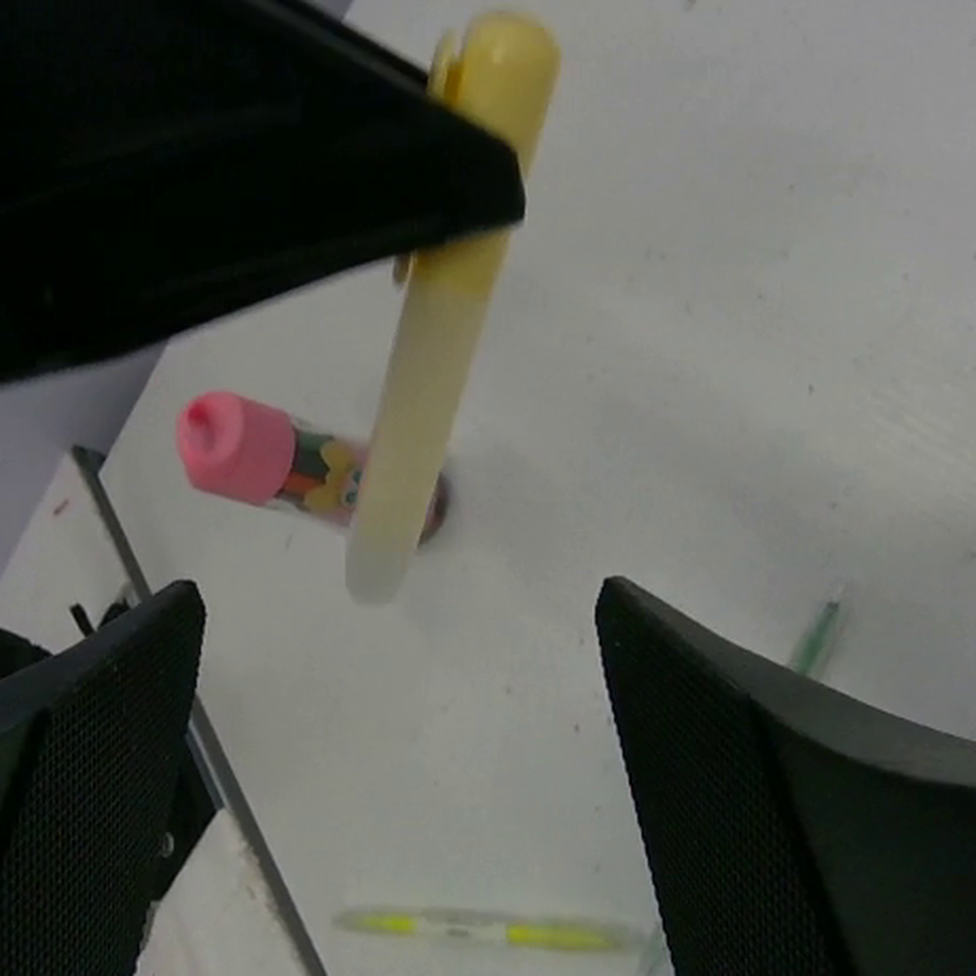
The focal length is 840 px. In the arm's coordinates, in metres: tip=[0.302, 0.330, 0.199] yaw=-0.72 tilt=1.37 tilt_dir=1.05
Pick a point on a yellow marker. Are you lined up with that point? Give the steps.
Yellow marker: at (449, 924)
Where the gripper would land if lowered vertically: (795, 699)
Offset right in the image ≈ -0.154 m
Offset up in the image ≈ -0.074 m
Image right, in the arm's axes = (cos(yaw), sin(yaw)) = (cos(-0.72), sin(-0.72)) = (0.752, -0.659)
Image up, in the arm's axes = (-sin(yaw), cos(yaw)) = (0.659, 0.752)
Move = offset right × image right + offset up × image up = -0.154 × (0.752, -0.659) + (-0.074) × (0.659, 0.752) = (-0.165, 0.046) m
Goal = tip + move = (0.302, 0.330) + (-0.165, 0.046) = (0.137, 0.376) m
Distance to move = √((-0.165)² + 0.046²) = 0.171 m
Lined up (within 0.02 m)? 0.171 ≥ 0.02, so no
